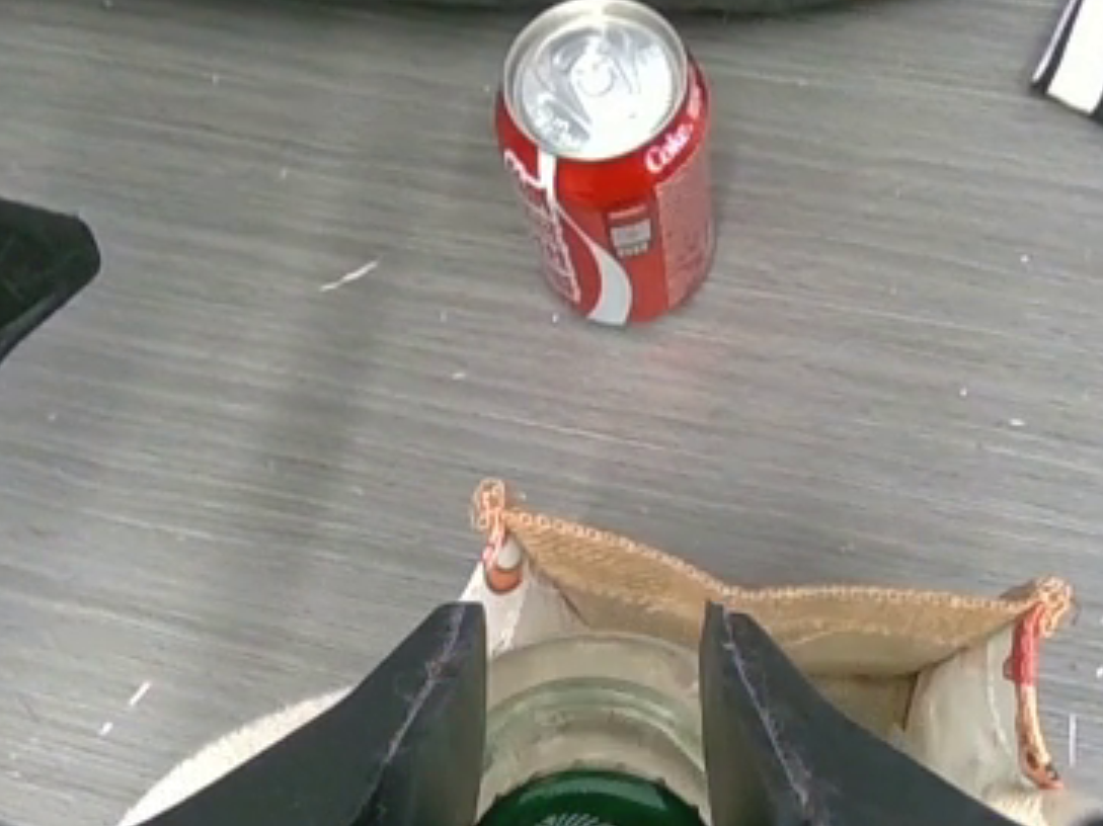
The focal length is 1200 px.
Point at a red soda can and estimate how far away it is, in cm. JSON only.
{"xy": [603, 98], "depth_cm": 34.4}
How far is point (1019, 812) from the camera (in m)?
0.26
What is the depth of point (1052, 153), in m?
0.45
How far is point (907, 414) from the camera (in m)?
0.43
